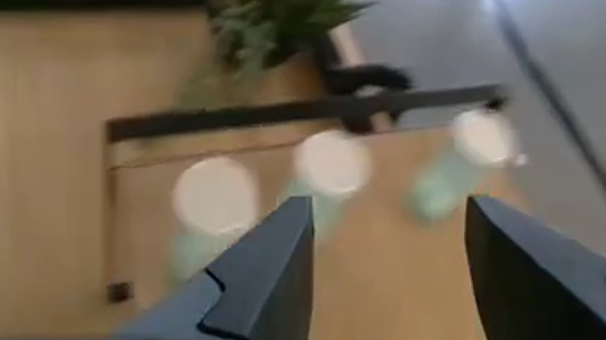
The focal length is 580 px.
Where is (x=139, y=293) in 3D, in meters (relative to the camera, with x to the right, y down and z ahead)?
(-0.063, 0.047, 0.231)

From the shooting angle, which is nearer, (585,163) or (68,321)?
(68,321)

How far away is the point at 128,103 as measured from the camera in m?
0.45

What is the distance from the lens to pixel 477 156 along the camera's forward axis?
23.3 centimetres

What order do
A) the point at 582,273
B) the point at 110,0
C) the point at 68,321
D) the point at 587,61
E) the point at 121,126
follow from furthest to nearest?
the point at 587,61 > the point at 110,0 > the point at 68,321 > the point at 121,126 > the point at 582,273

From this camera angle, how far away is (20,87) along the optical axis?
0.43 m

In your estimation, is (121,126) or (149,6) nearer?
(121,126)

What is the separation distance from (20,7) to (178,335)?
0.48 meters

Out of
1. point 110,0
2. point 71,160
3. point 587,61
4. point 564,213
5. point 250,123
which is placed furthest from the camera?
point 587,61

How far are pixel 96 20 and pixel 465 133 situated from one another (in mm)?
362

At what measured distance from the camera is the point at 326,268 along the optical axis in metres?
0.26

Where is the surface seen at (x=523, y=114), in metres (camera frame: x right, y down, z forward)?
(0.741, -0.187, 1.865)

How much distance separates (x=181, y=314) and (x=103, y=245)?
0.34 m

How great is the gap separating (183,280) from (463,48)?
6.230 feet

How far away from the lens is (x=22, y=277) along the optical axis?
366 mm

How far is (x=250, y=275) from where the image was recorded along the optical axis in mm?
74

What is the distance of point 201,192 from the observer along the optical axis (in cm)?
19.1

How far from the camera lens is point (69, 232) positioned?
1.270 ft

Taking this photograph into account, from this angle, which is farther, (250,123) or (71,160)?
(71,160)

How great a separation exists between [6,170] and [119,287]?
112mm

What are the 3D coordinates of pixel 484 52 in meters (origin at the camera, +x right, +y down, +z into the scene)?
(0.654, -0.423, 1.991)

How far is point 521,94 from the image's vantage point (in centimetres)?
192.1
